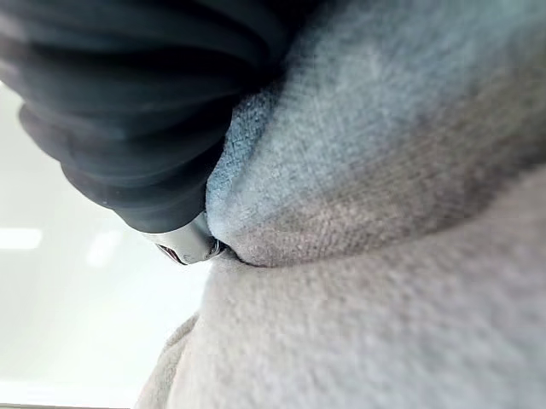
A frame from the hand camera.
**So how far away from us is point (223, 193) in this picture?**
~3 in

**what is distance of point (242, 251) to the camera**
~3 in

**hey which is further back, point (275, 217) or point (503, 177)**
Point (275, 217)

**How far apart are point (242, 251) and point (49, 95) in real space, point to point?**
~2 in

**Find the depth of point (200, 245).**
~4 in

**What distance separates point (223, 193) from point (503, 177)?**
~2 in

